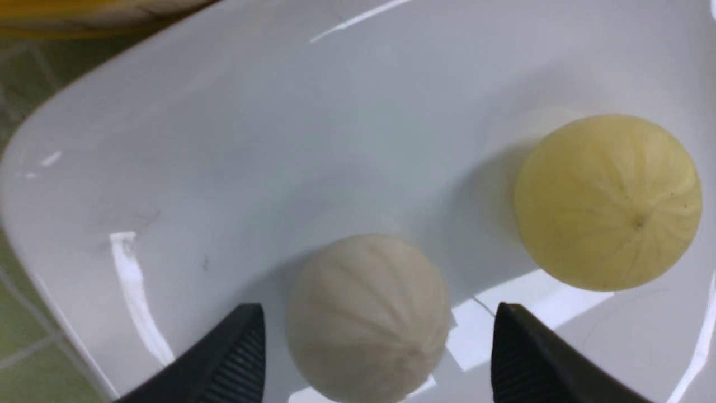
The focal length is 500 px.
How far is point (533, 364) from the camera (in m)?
0.09
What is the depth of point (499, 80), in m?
0.17
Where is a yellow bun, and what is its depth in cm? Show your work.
Pixel: (607, 202)
Endpoints: (592, 116), (625, 289)
Apparent span = √((625 - 592)² + (289 - 116)²) = 176 px
Actual span ≈ 5.4 cm
Distance from the camera = focal length × actual span / apparent span = 500 × 5.4 / 176 = 15.3 cm
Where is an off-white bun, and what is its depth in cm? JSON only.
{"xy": [367, 319], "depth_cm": 13.8}
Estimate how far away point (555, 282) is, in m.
0.19
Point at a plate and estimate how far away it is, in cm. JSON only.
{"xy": [224, 139], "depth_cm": 15.4}
